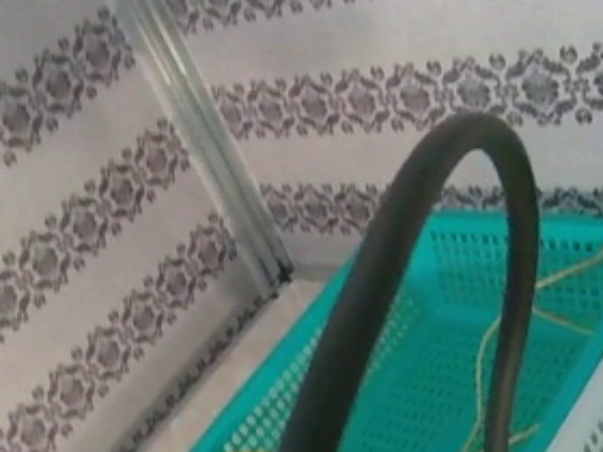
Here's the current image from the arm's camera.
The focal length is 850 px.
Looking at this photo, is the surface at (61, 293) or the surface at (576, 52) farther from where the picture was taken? the surface at (61, 293)
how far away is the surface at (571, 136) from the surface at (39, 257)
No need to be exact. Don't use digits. fifty-one centimetres
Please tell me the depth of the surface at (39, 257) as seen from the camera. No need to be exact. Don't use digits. eighty-four centimetres
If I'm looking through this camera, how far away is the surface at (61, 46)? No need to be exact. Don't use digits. eighty-five centimetres
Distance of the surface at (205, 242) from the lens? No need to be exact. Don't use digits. one hundred one centimetres
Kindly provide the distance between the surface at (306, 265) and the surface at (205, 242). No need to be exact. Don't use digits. thirteen centimetres
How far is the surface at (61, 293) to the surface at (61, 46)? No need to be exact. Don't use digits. twenty-five centimetres
